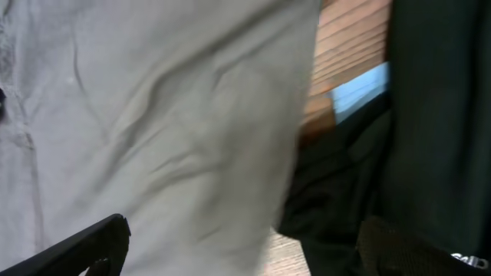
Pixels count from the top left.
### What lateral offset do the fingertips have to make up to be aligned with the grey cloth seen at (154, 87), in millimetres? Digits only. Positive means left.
78

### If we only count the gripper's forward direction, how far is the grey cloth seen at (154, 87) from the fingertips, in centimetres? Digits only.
14.4

